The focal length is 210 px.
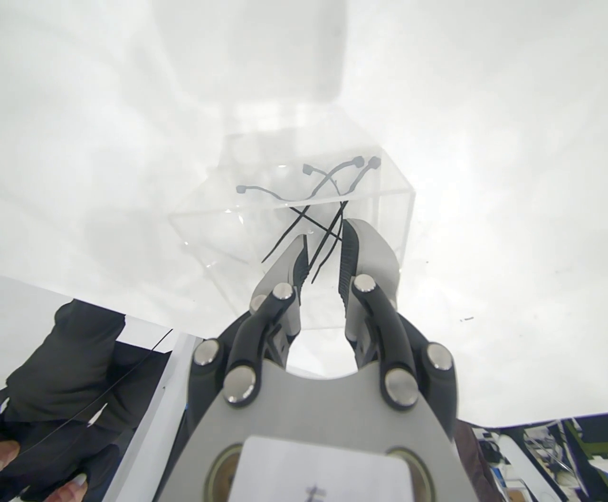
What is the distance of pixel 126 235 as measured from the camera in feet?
0.456

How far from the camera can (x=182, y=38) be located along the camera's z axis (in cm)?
8.1

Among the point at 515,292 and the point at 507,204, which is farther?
the point at 515,292

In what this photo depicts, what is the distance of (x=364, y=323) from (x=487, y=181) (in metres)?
0.105

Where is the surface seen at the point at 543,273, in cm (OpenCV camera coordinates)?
(16.9, 3.0, 16.2)

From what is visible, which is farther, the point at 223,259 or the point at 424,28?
the point at 223,259

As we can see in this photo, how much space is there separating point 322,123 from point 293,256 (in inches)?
2.53

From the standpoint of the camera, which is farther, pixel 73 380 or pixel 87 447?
pixel 87 447

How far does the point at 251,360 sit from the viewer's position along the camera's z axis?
6.3 centimetres

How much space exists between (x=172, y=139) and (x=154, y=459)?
36.5cm

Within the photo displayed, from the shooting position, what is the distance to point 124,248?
146mm

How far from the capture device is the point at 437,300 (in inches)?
7.22

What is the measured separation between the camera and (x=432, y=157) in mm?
108

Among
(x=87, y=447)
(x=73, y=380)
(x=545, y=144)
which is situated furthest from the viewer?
(x=87, y=447)

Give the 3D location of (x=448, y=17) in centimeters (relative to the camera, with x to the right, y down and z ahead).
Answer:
(4.7, -8.0, 7.8)

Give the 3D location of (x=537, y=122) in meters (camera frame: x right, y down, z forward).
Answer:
(0.101, -0.052, 0.099)

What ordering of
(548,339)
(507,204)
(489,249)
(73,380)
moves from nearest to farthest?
1. (507,204)
2. (489,249)
3. (548,339)
4. (73,380)

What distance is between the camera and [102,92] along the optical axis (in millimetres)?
91

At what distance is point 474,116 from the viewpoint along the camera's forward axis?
97mm

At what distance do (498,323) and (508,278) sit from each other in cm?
7.2

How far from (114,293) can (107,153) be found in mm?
131

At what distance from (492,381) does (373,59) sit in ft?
1.386

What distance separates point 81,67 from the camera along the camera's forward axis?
85 millimetres
